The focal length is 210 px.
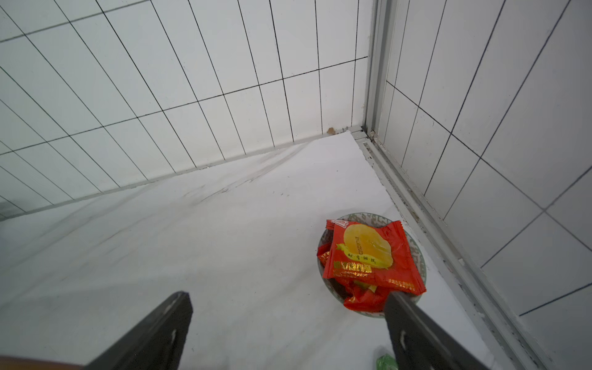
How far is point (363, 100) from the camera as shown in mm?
494

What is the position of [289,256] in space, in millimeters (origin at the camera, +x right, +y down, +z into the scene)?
(3, 103, 319)

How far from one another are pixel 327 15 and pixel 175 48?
0.282m

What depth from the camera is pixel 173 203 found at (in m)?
0.447

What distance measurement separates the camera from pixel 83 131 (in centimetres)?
44.6

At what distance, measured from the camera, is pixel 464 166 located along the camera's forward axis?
29.6 centimetres

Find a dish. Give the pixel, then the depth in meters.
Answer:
(362, 218), 0.281 meters

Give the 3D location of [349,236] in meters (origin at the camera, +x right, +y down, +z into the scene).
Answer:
(0.074, 0.057, 0.247)

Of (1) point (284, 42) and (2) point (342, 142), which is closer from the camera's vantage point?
(1) point (284, 42)

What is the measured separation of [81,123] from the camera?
436 mm

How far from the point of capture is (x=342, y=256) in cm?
22.7

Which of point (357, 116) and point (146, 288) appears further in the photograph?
point (357, 116)

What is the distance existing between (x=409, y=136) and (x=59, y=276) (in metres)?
0.692

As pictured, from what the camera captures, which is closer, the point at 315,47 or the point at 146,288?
the point at 146,288

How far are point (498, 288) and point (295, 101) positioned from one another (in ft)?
1.482

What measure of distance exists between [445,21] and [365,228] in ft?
0.907

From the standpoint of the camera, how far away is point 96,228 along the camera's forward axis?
441mm

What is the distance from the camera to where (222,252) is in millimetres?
344
